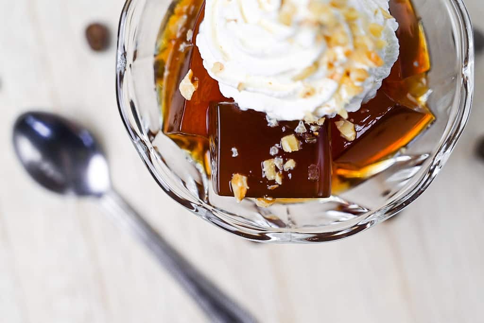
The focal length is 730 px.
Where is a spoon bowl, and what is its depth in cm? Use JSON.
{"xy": [60, 154], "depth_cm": 26.4}
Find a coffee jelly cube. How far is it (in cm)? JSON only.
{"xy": [265, 145], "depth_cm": 20.3}
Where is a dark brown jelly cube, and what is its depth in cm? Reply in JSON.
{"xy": [201, 98], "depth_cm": 21.0}
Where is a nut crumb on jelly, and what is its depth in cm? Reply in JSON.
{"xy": [188, 85], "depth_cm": 20.7}
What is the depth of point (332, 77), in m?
0.184
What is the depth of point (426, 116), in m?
0.214
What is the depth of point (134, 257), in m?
0.261
